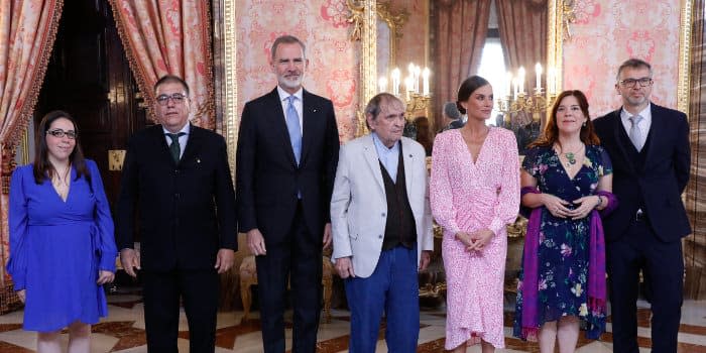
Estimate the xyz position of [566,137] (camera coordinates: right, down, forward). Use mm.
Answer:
(1012, -184, 2740)

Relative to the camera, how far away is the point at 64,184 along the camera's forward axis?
260 cm

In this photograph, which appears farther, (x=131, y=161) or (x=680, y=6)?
(x=680, y=6)

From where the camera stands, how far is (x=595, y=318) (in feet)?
8.66

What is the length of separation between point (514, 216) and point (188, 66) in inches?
115

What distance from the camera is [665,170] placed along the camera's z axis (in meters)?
2.74

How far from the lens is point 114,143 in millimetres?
5387

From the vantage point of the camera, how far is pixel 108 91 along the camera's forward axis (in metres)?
5.39

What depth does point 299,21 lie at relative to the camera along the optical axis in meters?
4.60

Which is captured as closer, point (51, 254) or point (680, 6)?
point (51, 254)

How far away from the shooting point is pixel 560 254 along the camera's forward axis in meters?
2.65

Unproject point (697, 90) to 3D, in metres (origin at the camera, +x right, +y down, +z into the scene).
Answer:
(2.80, -0.70, 4.69)

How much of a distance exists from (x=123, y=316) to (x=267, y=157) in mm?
2542

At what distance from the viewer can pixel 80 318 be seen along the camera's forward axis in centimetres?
254

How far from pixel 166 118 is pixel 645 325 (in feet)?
11.3

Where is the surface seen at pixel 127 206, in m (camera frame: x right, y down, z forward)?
(-1.00, 0.13, 2.57)

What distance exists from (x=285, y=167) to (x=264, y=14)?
93.7 inches

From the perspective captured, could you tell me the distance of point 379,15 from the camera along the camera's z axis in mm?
4551

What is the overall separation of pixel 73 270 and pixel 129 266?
9.4 inches

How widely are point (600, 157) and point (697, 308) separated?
2.56 m
